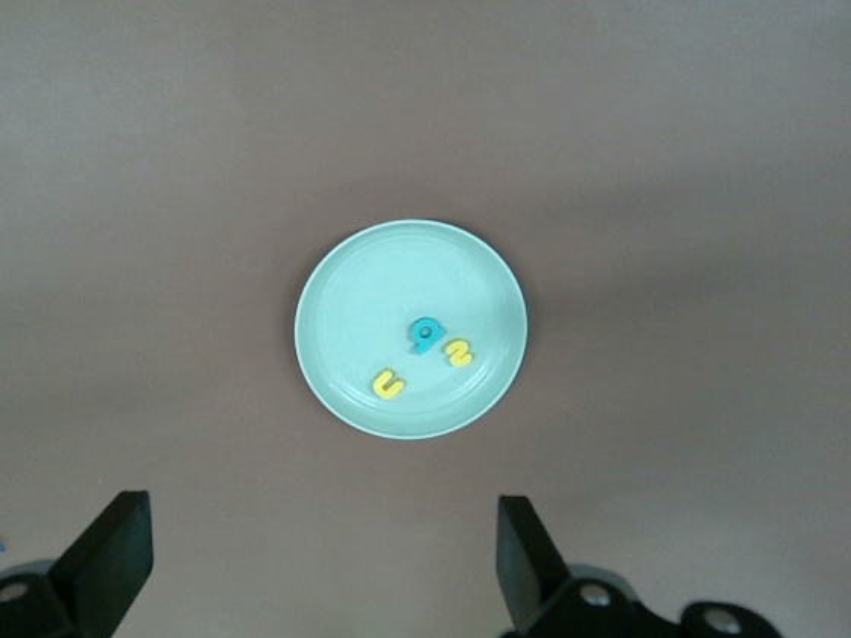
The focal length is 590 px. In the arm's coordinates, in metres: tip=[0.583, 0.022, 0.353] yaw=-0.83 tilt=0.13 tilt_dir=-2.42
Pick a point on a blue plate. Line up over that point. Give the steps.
Blue plate: at (400, 283)
Spot straight below the gripper: (351, 263)
Gap right in the picture: about 0.041 m
Gap up in the picture: about -0.019 m
Picture right, in the arm's axes = (cos(yaw), sin(yaw)) = (cos(-0.83), sin(-0.83)) = (0.675, -0.738)
Picture up, in the arm's axes = (-sin(yaw), cos(yaw)) = (0.738, 0.675)
Move = gap right * picture right + gap up * picture up = 0.041 * (0.675, -0.738) + (-0.019) * (0.738, 0.675) = (0.014, -0.043) m
Goal = tip + move = (0.583, 0.022) + (0.014, -0.043) = (0.597, -0.021) m
Length of the move = sqrt(0.014^2 + (-0.043)^2) = 0.045 m
Lined up before moving (within 0.02 m)? 0.045 >= 0.02, so no
